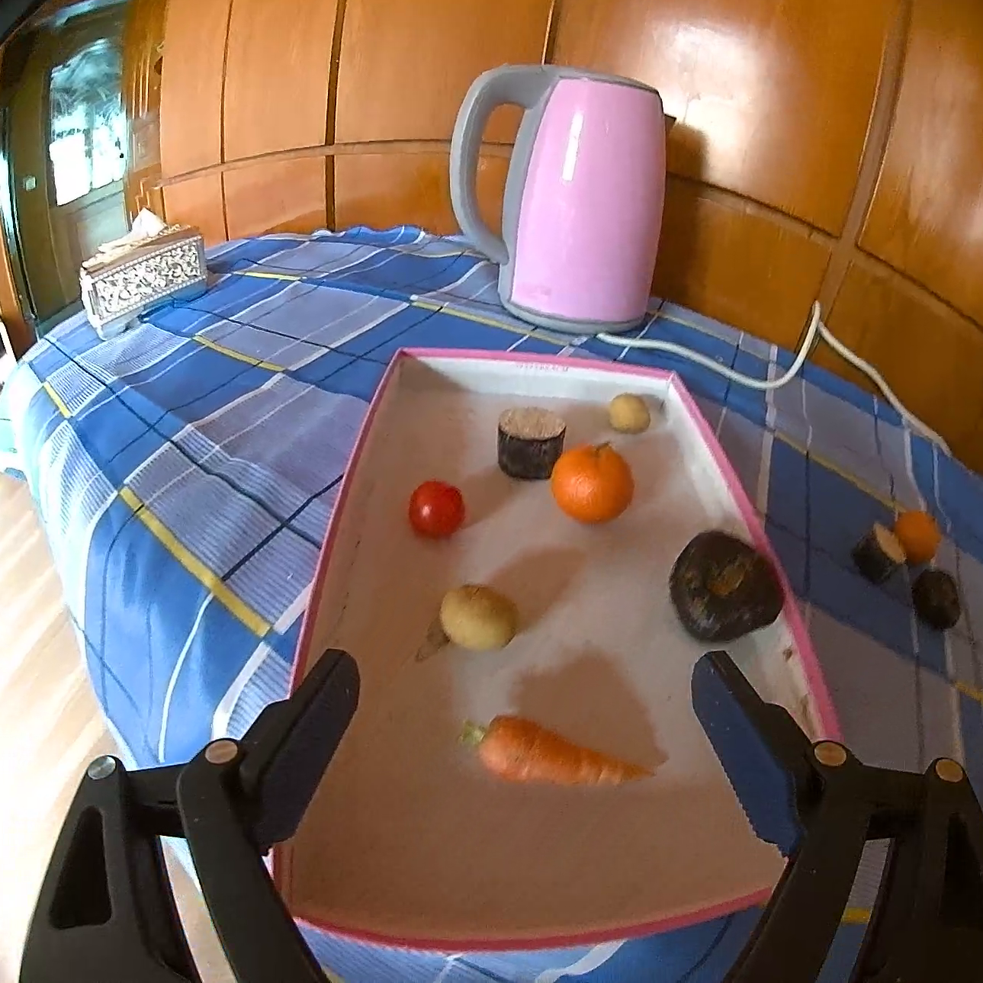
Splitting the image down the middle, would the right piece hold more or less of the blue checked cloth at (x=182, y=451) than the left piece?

less

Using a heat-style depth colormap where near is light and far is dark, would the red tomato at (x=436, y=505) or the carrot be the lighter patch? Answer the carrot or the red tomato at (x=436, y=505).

the carrot

